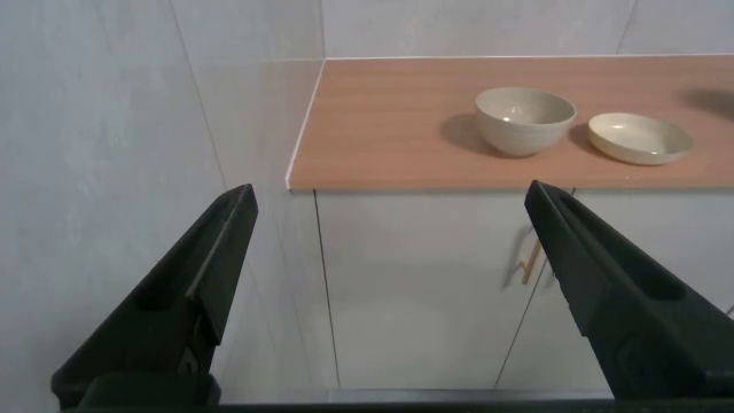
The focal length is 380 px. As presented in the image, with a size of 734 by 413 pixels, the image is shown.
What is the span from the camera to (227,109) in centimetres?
29.8

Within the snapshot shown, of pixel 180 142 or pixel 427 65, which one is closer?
pixel 180 142

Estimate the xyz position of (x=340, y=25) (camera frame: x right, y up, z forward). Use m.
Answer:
(-0.064, 0.456, 0.916)

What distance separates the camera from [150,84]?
0.649ft

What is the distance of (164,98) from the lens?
8.30 inches

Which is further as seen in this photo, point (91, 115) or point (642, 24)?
point (642, 24)

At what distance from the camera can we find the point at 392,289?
2.255 feet

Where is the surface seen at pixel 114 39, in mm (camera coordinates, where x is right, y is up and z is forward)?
(-116, 79, 170)

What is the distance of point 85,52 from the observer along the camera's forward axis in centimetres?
15.3

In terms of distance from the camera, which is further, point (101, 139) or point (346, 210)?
point (346, 210)

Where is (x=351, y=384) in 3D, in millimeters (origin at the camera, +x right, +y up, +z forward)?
(-37, -443, 946)

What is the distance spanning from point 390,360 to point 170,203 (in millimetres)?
757

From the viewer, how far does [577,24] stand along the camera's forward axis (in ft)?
2.999

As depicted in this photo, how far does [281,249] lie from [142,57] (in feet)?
1.010

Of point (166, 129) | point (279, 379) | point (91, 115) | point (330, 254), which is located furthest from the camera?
point (330, 254)

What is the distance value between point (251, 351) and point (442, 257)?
36.8 centimetres

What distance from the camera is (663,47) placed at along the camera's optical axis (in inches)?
37.46

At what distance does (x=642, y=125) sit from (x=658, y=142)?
0.124 feet

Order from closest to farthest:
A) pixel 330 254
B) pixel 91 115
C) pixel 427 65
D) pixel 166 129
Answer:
pixel 91 115, pixel 166 129, pixel 330 254, pixel 427 65

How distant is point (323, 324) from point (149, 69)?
0.637 m

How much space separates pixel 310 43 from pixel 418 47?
345 millimetres

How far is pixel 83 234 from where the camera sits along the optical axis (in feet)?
0.503

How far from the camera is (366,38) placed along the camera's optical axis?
3.068ft
